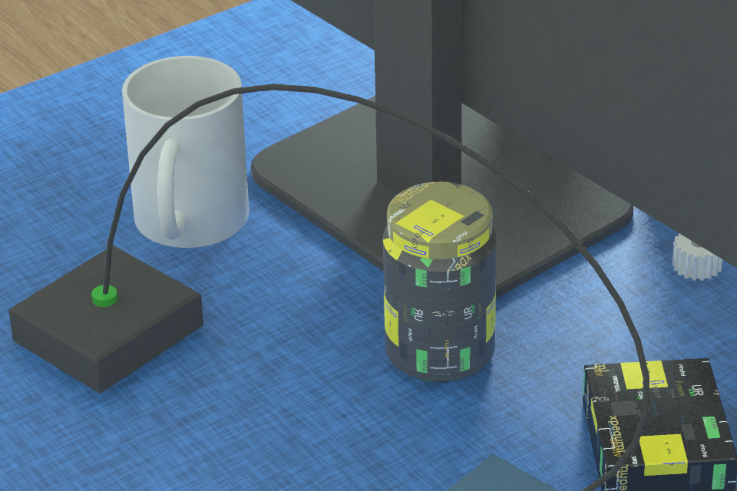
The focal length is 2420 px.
- For this image, determine the depth of the jar located at (439, 281).
- 1.39m
- How far does the camera sit from the monitor located at (550, 89)?
- 1.45m
- What's the distance from my viewpoint to the gear located at (694, 260)?
- 1.51m
- If I'm looking through this camera, how far away is the mug located at (190, 156)?
- 1.51m
- how much deeper in the frame is pixel (33, 3) than pixel (375, 179)
- 1.79m
- In this photo, does pixel (41, 468) lie less than 0.7m from the point the shot was taken from? Reply YES or NO.
- NO
